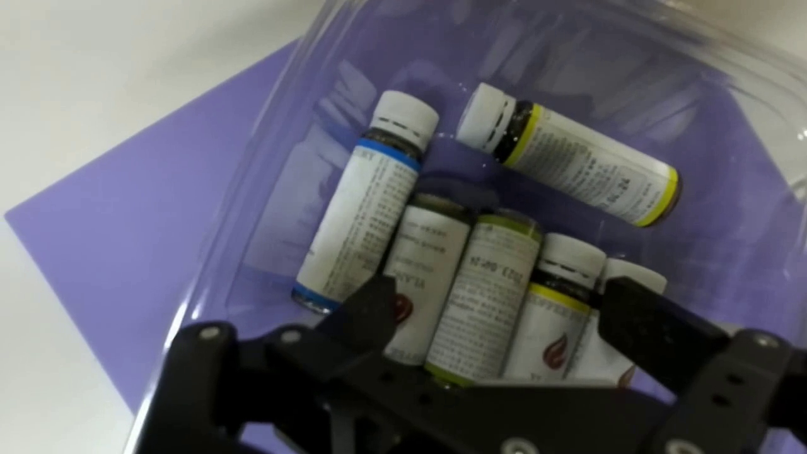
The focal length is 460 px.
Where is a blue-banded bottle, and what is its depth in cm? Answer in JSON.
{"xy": [359, 217], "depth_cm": 15.1}
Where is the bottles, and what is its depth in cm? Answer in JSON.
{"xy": [483, 296], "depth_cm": 15.0}
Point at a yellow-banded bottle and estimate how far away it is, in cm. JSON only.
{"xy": [571, 154], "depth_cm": 15.8}
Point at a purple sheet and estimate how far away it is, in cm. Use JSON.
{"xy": [138, 214], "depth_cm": 17.0}
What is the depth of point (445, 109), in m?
0.177
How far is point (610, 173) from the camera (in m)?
0.158
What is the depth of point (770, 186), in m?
0.187
